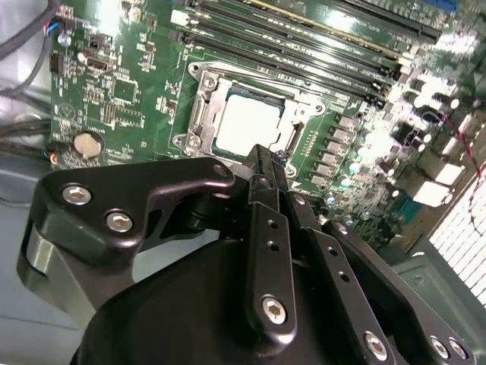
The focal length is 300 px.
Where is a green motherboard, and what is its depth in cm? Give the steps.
Position in the image: (343, 85)
Opposite edges: (52, 123), (463, 123)
Size in pixels = 463 - 52 = 411 px
Physical size ≈ 30.5 cm
Distance from the camera = focal length · physical size / size in pixels = 300 · 30.5 / 411 = 22.3 cm
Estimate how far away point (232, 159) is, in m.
0.24
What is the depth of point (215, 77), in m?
0.21
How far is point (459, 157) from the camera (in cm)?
22.5
